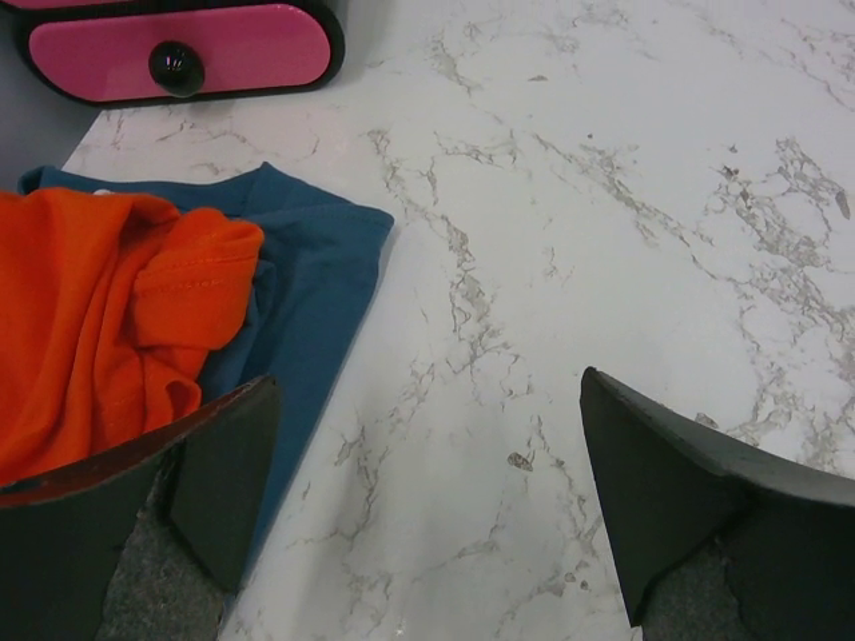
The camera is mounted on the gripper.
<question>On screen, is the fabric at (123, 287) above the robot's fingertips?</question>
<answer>Yes.</answer>
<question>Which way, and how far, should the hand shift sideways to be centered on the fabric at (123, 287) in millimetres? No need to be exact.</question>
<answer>120 millimeters left or so.</answer>
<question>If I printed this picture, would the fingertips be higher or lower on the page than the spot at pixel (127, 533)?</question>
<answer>The fingertips are higher in the picture.</answer>
